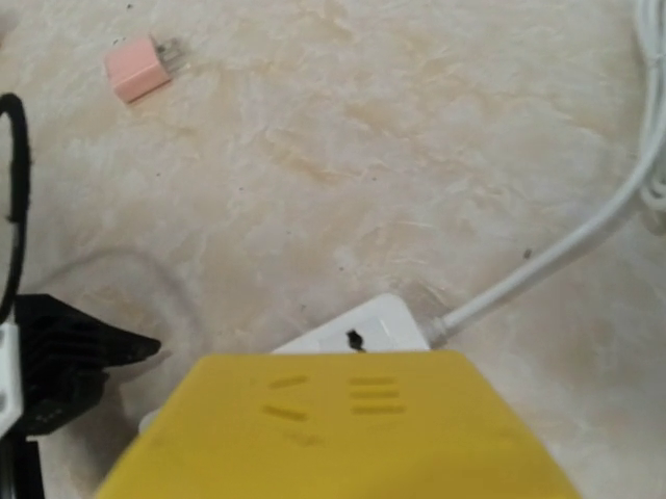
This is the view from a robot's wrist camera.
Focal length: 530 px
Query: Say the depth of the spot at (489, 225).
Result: I'd say 0.30 meters.
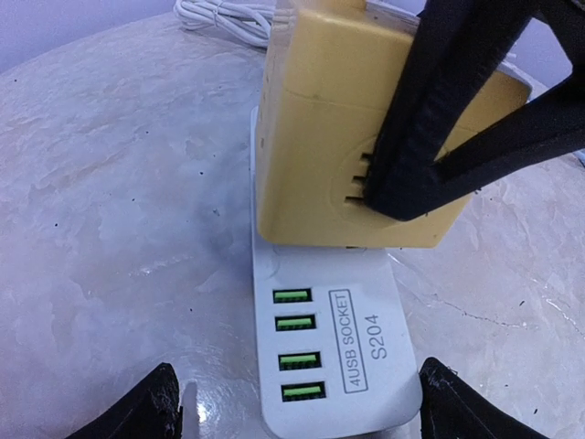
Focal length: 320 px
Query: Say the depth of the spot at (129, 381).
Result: I'd say 0.10 meters.
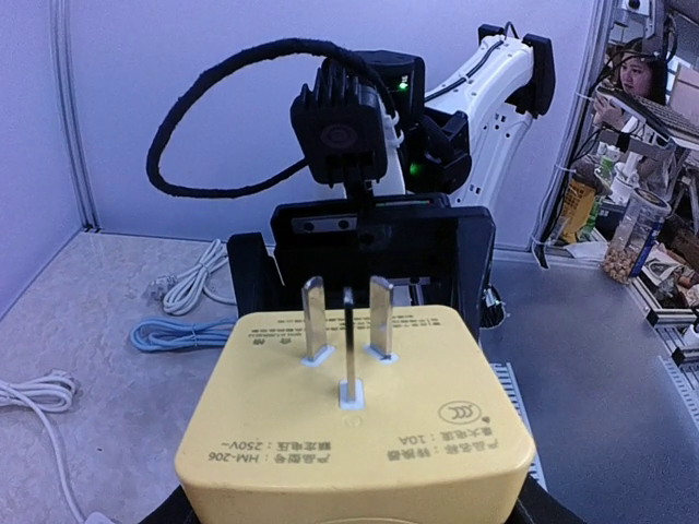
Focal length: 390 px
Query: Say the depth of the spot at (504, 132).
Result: I'd say 0.45 meters.
